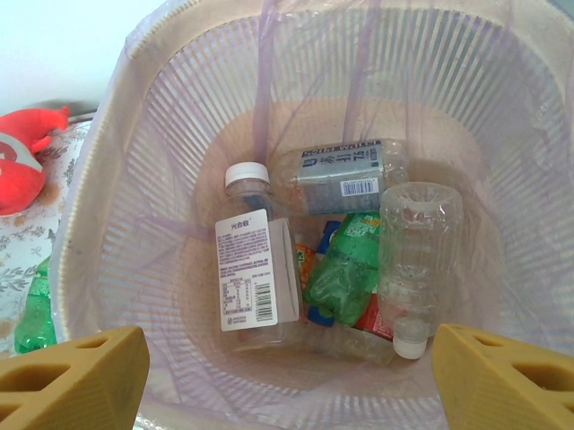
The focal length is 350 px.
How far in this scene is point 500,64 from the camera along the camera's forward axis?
0.206 meters

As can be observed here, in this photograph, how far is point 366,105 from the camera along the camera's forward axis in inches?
11.61

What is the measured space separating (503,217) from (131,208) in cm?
23.6

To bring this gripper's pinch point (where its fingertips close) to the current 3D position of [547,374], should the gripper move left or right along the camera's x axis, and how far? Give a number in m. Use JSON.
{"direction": "right", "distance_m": 0.052}

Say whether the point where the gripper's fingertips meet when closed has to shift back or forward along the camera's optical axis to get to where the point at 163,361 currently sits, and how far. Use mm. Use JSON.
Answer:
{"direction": "forward", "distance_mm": 90}

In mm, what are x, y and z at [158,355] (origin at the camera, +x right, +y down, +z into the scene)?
(-69, 75, 187)

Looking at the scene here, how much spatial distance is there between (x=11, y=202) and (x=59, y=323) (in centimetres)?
45.1

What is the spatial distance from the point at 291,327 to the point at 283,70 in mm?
197

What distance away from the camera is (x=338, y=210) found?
333 millimetres

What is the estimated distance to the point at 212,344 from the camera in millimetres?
265

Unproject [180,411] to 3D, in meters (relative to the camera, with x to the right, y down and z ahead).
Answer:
(-0.042, 0.078, 0.139)

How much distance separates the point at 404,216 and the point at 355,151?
0.079m

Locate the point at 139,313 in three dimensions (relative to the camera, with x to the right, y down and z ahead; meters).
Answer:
(-0.086, 0.058, 0.204)

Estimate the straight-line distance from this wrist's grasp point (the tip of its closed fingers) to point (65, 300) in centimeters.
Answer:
12.1

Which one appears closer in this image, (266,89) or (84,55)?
(266,89)

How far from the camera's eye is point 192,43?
231 mm

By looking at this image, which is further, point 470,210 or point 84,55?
point 84,55

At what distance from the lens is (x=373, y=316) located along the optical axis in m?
0.341

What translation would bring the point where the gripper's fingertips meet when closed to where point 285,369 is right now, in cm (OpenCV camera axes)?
(-0.2, 8.9, 18.5)

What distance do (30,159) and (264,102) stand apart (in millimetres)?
425

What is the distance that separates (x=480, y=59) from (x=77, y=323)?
266 millimetres

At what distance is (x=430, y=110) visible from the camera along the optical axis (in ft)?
0.920

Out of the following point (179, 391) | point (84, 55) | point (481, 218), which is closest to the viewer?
point (179, 391)

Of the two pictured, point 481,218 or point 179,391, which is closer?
point 179,391

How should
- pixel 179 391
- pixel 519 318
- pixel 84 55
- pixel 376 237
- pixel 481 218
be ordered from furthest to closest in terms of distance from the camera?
pixel 84 55, pixel 376 237, pixel 481 218, pixel 519 318, pixel 179 391

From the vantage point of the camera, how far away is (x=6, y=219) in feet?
1.810

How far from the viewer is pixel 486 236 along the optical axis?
255mm
